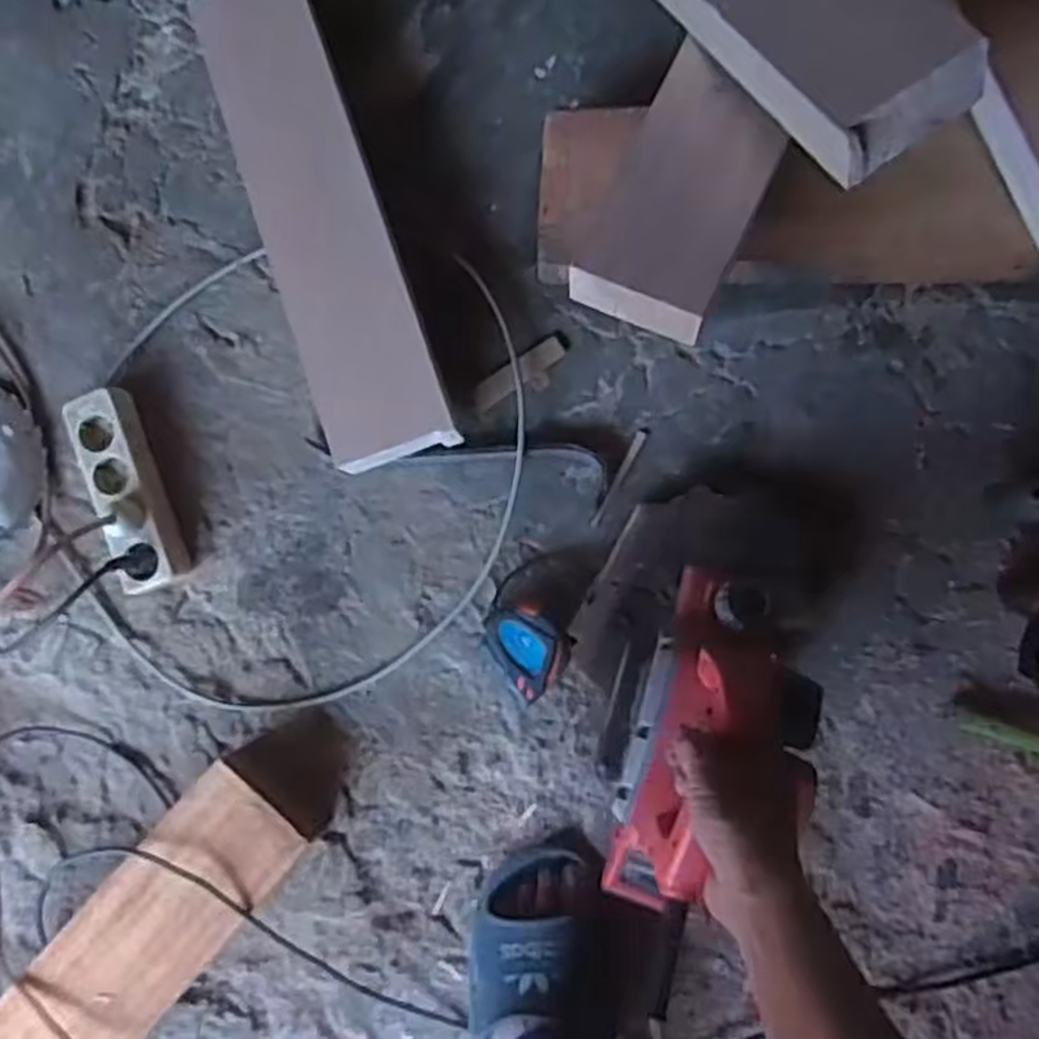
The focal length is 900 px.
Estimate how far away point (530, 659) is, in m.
0.814
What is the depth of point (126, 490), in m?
0.874
